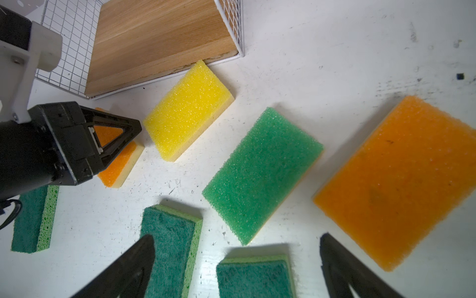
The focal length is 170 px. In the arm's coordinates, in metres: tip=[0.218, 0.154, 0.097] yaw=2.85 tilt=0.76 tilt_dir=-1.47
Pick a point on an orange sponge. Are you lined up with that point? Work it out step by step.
Orange sponge: at (407, 177)
Where the gripper would land if lowered vertically: (260, 220)
Gap right in the image ≈ 0.115 m
Gap up in the image ≈ 0.034 m
Image right, in the arm's axes = (cos(yaw), sin(yaw)) = (cos(2.85), sin(2.85)) = (-0.958, 0.287)
Image up, in the arm's axes = (-sin(yaw), cos(yaw)) = (-0.287, -0.958)
Move = gap right · image right + gap up · image up = 0.115 · (-0.958, 0.287) + 0.034 · (-0.287, -0.958) = (-0.120, 0.000) m
Goal = tip + move = (0.218, 0.154) + (-0.120, 0.000) = (0.098, 0.154) m
Length of the move = √((-0.120)² + 0.000²) = 0.120 m
Lined up (within 0.02 m)? 0.120 ≥ 0.02, so no
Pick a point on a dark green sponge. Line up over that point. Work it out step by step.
Dark green sponge: at (258, 276)
Where the gripper would land if lowered vertically: (260, 220)
Gap right in the image ≈ -0.004 m
Gap up in the image ≈ -0.045 m
Image right, in the arm's axes = (cos(yaw), sin(yaw)) = (cos(2.85), sin(2.85)) = (-0.958, 0.287)
Image up, in the arm's axes = (-sin(yaw), cos(yaw)) = (-0.287, -0.958)
Move = gap right · image right + gap up · image up = -0.004 · (-0.958, 0.287) + (-0.045) · (-0.287, -0.958) = (0.017, 0.042) m
Goal = tip + move = (0.218, 0.154) + (0.017, 0.042) = (0.235, 0.196) m
Length of the move = √(0.017² + 0.042²) = 0.045 m
Lined up already (within 0.02 m)? 0.045 ≥ 0.02, so no
